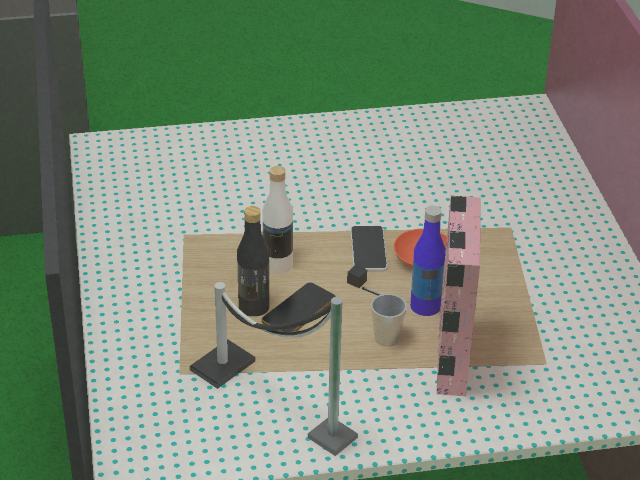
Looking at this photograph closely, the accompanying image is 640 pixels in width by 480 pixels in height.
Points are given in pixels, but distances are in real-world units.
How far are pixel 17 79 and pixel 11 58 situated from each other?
6.4 centimetres

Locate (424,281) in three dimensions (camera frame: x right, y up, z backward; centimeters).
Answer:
(19.7, -7.8, -270.7)

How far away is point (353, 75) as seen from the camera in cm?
472.9

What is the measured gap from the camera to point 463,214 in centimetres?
250.9

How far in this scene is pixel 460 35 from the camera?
4943 millimetres

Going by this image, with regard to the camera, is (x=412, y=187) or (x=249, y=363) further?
(x=412, y=187)

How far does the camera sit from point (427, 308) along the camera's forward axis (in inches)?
108.14

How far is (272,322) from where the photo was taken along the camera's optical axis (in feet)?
8.940

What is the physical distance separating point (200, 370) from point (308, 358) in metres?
0.203

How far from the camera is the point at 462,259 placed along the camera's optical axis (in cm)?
241.1

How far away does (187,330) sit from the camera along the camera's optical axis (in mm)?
2716

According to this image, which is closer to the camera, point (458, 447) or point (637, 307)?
point (458, 447)

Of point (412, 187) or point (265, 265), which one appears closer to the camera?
point (265, 265)

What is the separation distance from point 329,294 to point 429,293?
7.90 inches

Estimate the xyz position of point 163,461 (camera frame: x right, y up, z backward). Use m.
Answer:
(-0.267, -0.378, -2.455)

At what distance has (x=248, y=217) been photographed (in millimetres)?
2623

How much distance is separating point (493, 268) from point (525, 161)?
39.0cm
